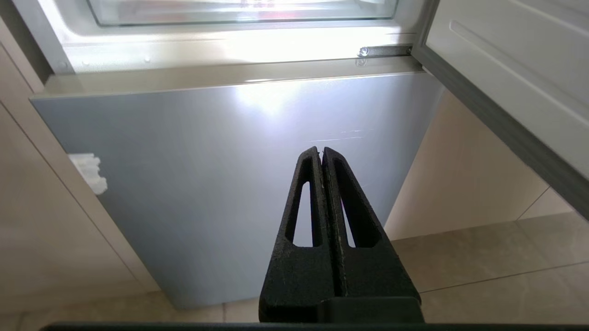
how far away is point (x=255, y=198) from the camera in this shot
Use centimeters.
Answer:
Somewhere near 62.3 cm.
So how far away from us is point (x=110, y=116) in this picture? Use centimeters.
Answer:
Roughly 42.9 cm.
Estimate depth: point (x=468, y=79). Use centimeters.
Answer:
40.9 cm or so.
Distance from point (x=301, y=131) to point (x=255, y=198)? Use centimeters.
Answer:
18.6 cm or so.
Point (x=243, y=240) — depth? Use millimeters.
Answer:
Roughly 724 mm.
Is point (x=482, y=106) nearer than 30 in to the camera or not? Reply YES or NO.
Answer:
YES
